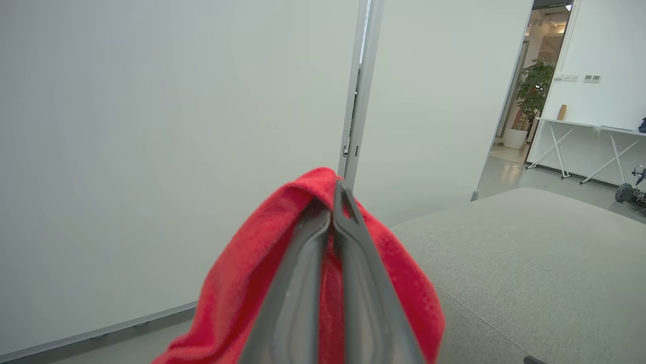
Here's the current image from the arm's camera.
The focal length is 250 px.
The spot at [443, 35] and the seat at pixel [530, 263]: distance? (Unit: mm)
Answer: roughly 760 millimeters
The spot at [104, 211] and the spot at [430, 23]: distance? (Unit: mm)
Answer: roughly 1032 millimeters
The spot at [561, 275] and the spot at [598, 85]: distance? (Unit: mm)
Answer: roughly 3997 millimeters
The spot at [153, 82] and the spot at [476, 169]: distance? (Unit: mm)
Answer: roughly 1426 millimeters
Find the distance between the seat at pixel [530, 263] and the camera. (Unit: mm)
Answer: roughly 499 millimeters
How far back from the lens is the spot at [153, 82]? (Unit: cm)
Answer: roughly 45.6 centimeters
